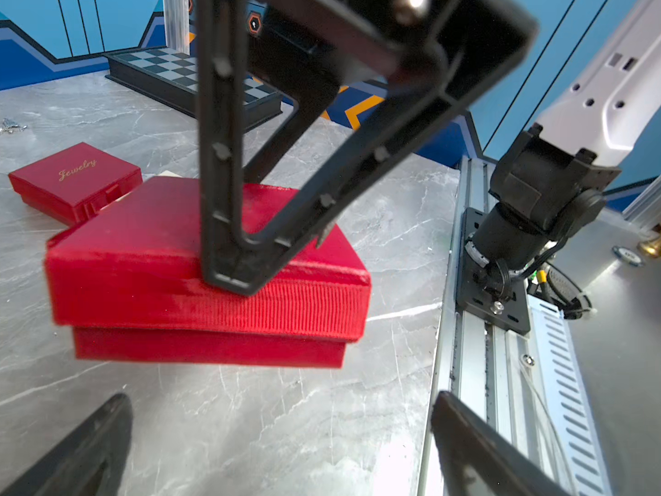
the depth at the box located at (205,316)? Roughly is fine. About 79 millimetres.
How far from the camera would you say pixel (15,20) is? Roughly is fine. About 419 millimetres.
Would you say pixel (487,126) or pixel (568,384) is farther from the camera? Pixel (487,126).
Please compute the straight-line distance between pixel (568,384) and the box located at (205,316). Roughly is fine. About 362 millimetres.
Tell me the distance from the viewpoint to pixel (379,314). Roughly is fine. About 315 millimetres.
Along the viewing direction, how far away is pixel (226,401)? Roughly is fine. About 217 millimetres.
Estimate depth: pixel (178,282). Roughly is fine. About 74 millimetres.
